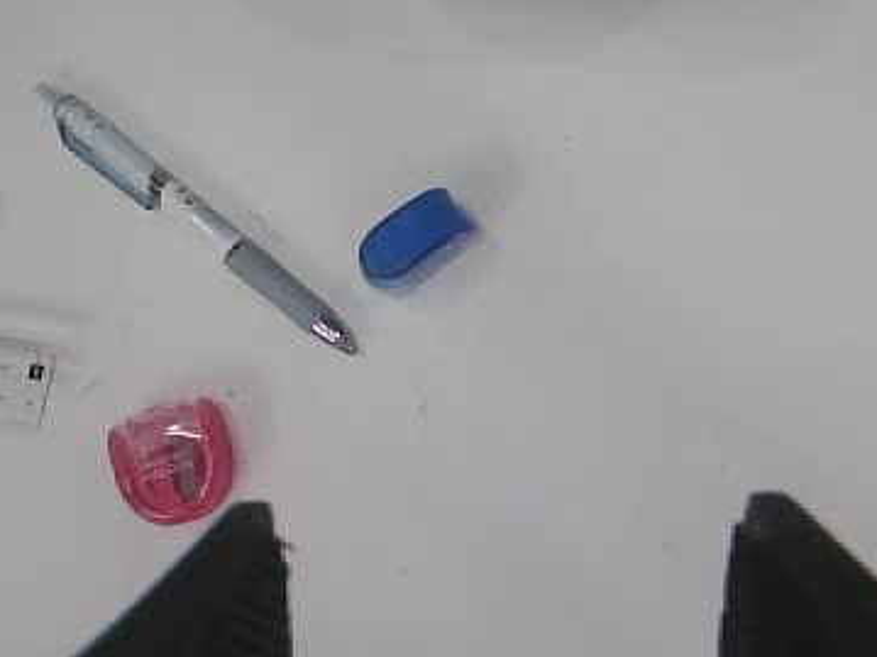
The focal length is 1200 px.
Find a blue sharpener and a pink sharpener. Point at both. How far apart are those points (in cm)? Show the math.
Blue sharpener: at (426, 230), depth ≈ 39.0 cm
Pink sharpener: at (172, 455), depth ≈ 40.5 cm
Gap across the image ≈ 11.5 cm
Depth gap = 40.5 − 39.0 = 1.5 cm
Distance = √(gap across the image² + depth gap²) = √(11.5² + 1.5²) = 11.6 cm
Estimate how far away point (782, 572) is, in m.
0.099
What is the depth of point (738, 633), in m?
0.112
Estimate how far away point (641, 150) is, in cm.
42.2
